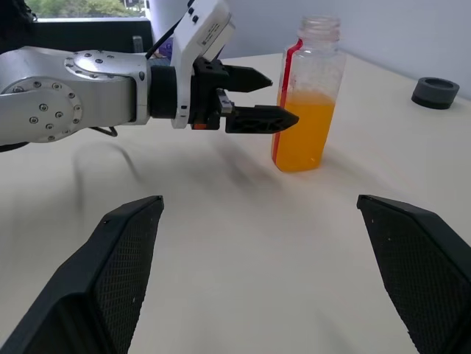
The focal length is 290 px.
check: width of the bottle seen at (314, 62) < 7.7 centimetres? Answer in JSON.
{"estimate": true}

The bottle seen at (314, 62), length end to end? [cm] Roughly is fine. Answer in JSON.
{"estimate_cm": 16}

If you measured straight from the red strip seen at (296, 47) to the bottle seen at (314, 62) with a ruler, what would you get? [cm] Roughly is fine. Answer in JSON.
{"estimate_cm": 2}

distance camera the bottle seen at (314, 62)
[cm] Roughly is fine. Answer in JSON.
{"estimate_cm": 27}

